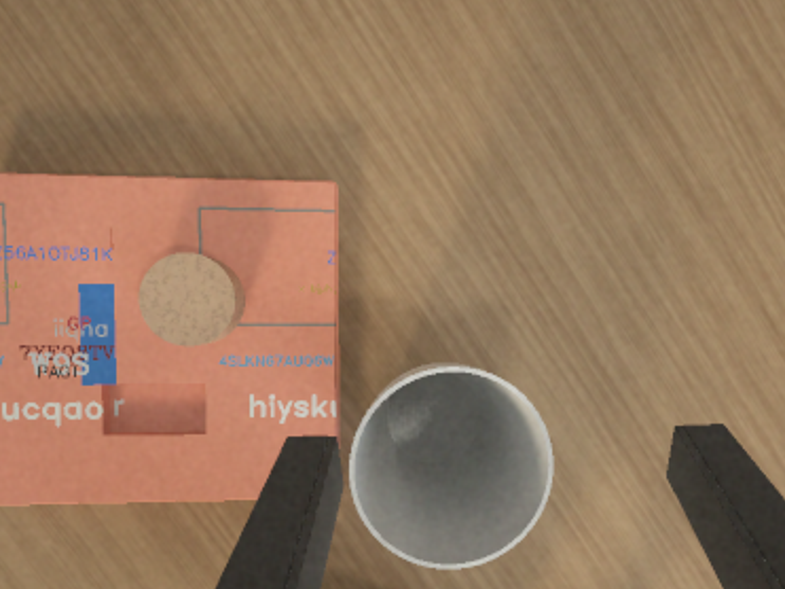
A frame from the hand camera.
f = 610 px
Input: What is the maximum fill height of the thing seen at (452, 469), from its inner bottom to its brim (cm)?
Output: 7
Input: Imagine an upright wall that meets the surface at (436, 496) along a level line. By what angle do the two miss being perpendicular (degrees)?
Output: 83
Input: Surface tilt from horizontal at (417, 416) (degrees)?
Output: 0
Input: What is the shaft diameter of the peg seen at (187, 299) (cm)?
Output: 3
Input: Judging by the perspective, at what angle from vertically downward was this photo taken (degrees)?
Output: 1
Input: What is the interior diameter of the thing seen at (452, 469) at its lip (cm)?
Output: 5
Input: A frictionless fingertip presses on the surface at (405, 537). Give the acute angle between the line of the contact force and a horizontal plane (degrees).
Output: 3
